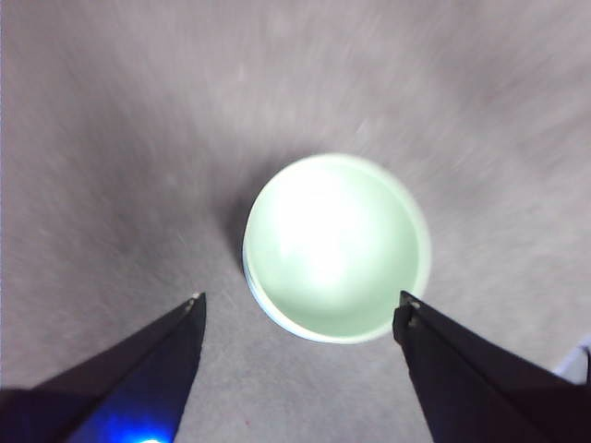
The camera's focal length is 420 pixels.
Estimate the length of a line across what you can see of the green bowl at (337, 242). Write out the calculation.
Real size ≈ 14.5 cm
Edges: (336, 154), (336, 342)
Size in the image = 342 − 154 = 188 px
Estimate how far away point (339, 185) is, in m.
0.358
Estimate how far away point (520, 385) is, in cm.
7.8
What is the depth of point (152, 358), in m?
0.093
